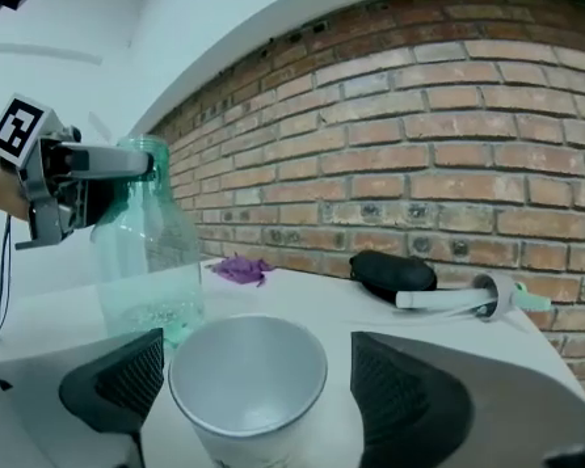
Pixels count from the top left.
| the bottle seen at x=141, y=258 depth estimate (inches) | 5.9 |
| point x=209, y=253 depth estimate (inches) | 27.9 |
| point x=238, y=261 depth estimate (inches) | 19.5 |
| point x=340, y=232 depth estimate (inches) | 18.1 |
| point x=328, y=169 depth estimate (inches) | 18.1 |
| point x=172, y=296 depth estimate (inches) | 6.7 |
